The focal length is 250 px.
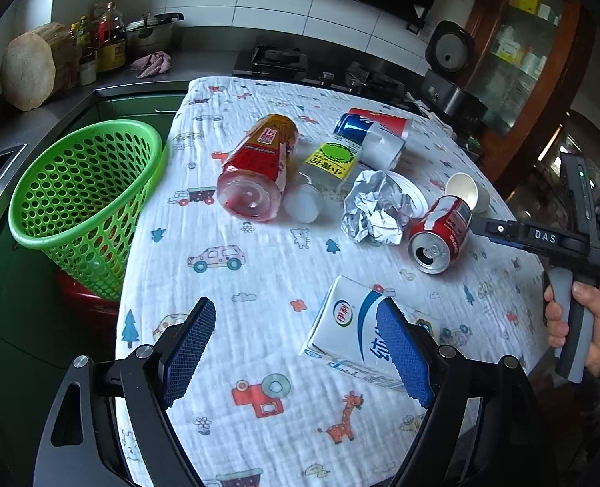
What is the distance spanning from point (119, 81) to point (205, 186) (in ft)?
2.104

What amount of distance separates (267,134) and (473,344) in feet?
1.138

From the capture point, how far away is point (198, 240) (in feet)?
0.749

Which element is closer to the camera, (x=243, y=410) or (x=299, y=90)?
(x=243, y=410)

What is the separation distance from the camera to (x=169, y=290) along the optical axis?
0.191 meters

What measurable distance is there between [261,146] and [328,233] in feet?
0.391

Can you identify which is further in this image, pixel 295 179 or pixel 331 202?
pixel 331 202

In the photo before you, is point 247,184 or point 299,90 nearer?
point 247,184

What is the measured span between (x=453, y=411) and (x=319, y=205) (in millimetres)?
224

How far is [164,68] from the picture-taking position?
0.527 meters

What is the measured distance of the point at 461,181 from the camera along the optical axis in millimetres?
357

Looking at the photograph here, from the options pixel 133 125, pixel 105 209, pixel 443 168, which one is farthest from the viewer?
pixel 443 168

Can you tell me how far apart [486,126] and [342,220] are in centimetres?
116.1

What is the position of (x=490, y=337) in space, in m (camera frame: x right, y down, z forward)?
(0.251, 0.126, 0.236)

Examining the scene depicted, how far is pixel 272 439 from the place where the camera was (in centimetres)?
14.0

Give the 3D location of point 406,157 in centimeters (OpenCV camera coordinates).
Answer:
(21.5, -17.1, 44.4)

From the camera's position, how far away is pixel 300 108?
468 millimetres

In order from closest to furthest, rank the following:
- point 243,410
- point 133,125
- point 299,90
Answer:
point 243,410 < point 133,125 < point 299,90

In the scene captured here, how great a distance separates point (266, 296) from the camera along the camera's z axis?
213 millimetres

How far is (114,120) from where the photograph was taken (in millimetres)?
297

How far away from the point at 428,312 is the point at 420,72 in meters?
1.391

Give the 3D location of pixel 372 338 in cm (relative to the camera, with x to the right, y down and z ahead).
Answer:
(5.3, 7.0, 16.7)

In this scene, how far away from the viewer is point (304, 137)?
392 millimetres
